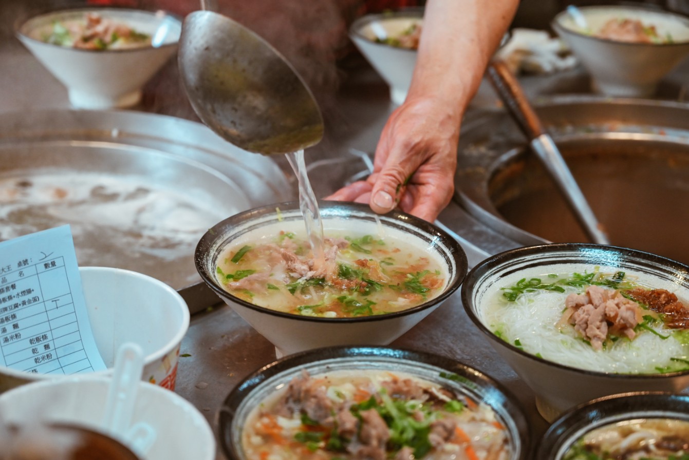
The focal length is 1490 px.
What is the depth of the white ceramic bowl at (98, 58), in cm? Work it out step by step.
Edge pixels: (17, 37), (180, 29)
Physical span ≈ 18.2 cm
Apparent span = sqrt((180 - 17)^2 + (37 - 29)^2) = 163 px
Distance from the camera = focal length * physical span / apparent span = 1490 * 18.2 / 163 = 166.4 cm
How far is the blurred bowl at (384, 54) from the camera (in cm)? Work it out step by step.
Edge pixels: (397, 11), (397, 104)
Physical span ≈ 11.2 cm
Apparent span = 104 - 11 = 93 px
Distance from the camera = focal length * physical span / apparent span = 1490 * 11.2 / 93 = 179.4 cm
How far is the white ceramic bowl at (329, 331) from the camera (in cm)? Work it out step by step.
Edge pixels: (204, 281), (464, 252)
Physical span ≈ 20.0 cm
Apparent span = sqrt((464 - 204)^2 + (281 - 252)^2) = 262 px
Distance from the camera = focal length * physical span / apparent span = 1490 * 20.0 / 262 = 113.7 cm
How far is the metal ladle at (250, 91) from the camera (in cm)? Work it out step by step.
Edge pixels: (181, 28), (319, 142)
Physical span ≈ 13.6 cm
Apparent span = sqrt((319 - 181)^2 + (142 - 28)^2) = 179 px
Distance from the camera = focal length * physical span / apparent span = 1490 * 13.6 / 179 = 113.2 cm
